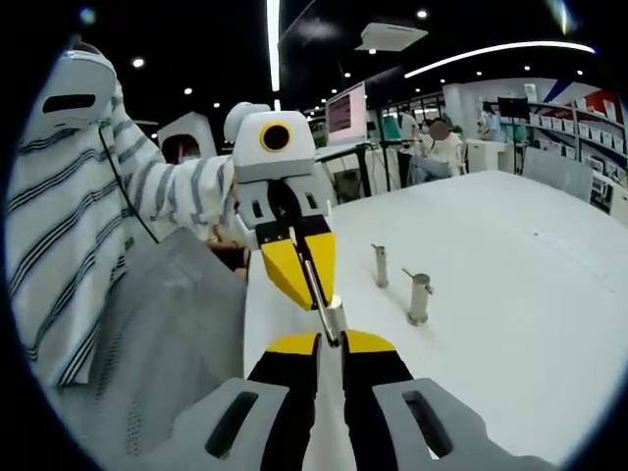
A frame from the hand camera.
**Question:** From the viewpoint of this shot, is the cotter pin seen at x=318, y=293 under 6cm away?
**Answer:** no

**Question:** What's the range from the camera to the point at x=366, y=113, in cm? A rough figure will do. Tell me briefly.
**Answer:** The point at x=366, y=113 appears at a camera distance of 64cm.

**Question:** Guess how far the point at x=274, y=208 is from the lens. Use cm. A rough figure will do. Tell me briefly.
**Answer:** The depth of the point at x=274, y=208 is 18cm.

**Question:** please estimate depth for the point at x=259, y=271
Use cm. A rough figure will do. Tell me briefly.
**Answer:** In this image, the depth of the point at x=259, y=271 is roughly 40cm.

